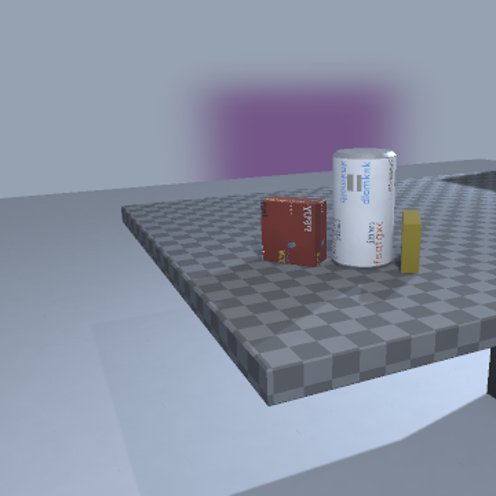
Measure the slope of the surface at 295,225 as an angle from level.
~90 degrees

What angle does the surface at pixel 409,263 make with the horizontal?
~90 degrees

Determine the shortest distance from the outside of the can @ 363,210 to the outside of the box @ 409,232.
~9 millimetres

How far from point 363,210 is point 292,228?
~80 millimetres

